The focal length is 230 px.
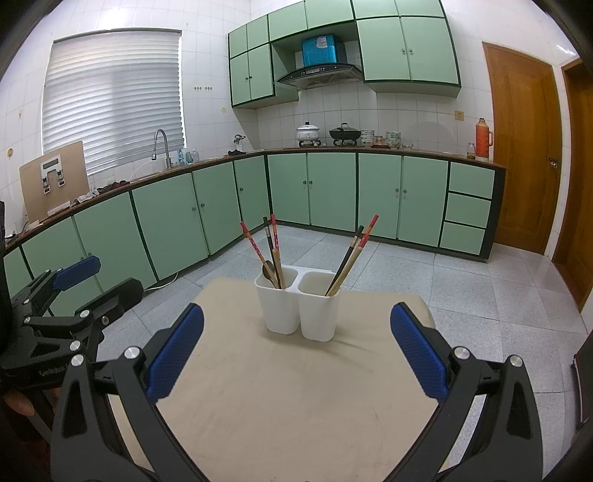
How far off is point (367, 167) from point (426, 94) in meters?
1.005

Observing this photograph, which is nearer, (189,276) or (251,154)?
(189,276)

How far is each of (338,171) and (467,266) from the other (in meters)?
1.303

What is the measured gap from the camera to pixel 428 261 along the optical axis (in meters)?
1.508

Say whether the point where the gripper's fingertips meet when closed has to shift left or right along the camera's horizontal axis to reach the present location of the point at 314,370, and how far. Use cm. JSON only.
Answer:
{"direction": "right", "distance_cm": 2.7}

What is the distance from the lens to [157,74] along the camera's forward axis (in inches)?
53.71

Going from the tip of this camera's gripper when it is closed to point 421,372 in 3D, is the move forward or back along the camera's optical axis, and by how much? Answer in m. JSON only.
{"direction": "back", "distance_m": 0.051}

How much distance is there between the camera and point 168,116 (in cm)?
163.5

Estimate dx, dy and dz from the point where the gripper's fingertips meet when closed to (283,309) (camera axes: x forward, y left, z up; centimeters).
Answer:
(27.0, 2.7, -8.3)

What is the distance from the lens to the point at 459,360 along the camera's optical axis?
64 mm

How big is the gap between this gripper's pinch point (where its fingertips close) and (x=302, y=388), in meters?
0.277

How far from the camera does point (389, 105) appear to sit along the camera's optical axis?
1.748 metres

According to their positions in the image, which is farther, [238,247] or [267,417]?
[238,247]

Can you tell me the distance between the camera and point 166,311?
3.983 ft

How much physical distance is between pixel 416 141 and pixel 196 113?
7.103 feet

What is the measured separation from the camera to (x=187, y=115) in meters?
1.803

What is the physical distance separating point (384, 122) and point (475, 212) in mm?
1181

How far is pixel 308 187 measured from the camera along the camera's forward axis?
79.96 inches

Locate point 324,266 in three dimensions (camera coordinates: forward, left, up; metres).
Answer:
(1.596, -0.191, -0.164)

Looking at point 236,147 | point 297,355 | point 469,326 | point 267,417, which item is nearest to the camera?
point 267,417

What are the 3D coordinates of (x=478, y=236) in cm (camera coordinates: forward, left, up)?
(133.0, -137.8, 4.8)

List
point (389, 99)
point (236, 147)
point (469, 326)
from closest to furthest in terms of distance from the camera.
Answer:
point (469, 326) < point (389, 99) < point (236, 147)

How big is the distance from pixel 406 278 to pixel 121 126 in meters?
2.502

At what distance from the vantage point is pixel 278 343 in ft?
1.355

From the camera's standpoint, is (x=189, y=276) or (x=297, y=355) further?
(x=189, y=276)

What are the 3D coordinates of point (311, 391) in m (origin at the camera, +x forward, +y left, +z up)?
(0.311, -0.022, -0.240)

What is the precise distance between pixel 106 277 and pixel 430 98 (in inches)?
114.47
